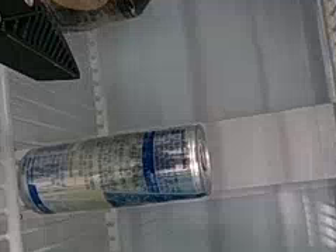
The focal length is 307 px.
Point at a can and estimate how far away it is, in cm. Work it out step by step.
Position in the image: (117, 171)
Edges: (109, 136), (118, 206)
Size in pixels = √((118 - 109)² + (206 - 136)²) = 71 px
True size ≈ 4.9 cm
Depth = focal length · true size / size in pixels = 307 · 4.9 / 71 = 21.2 cm
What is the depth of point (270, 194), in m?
0.369
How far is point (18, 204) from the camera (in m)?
0.213
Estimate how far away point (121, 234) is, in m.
0.382
